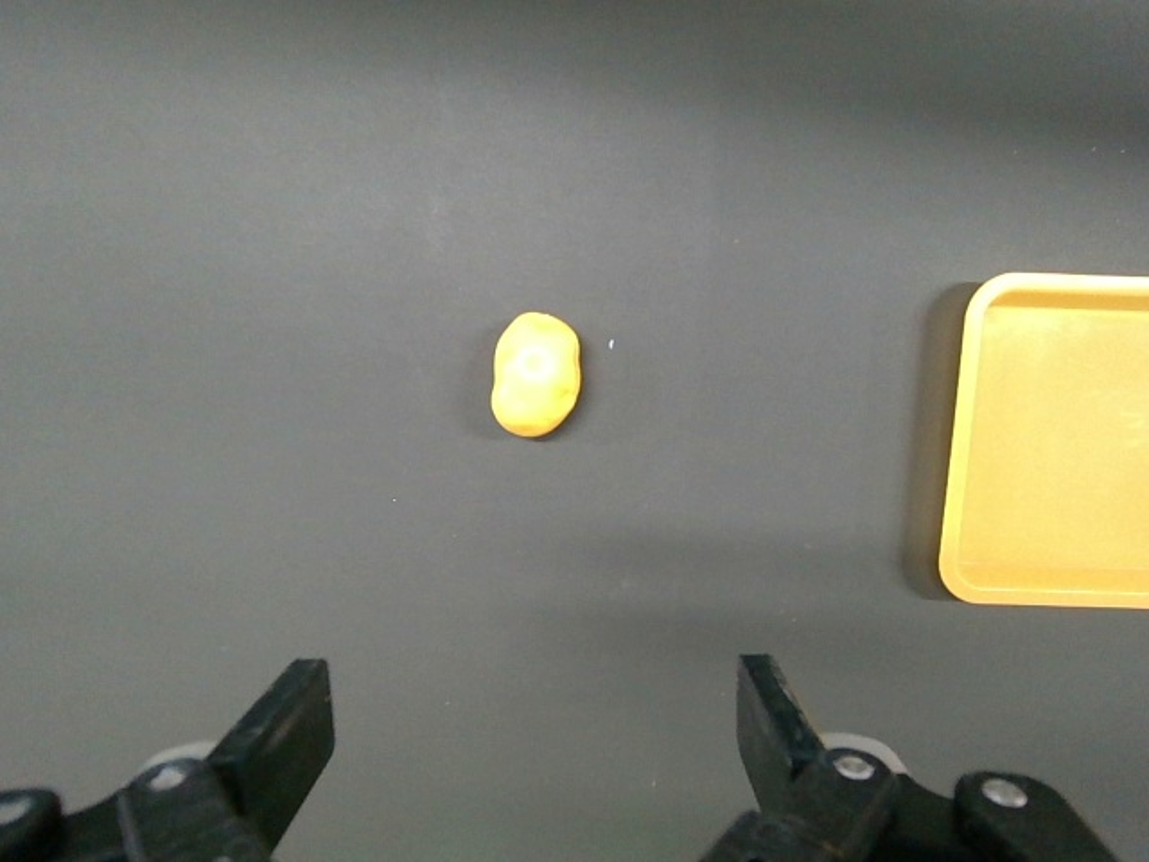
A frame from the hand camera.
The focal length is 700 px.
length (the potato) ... 93 mm
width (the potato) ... 65 mm
